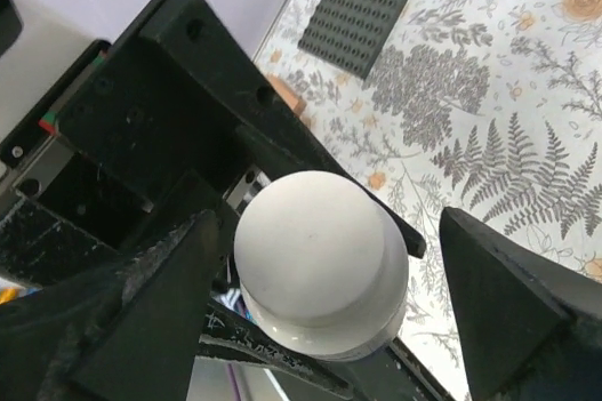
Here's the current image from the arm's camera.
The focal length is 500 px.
The distance between the lens and the white bottle is 120 millimeters.
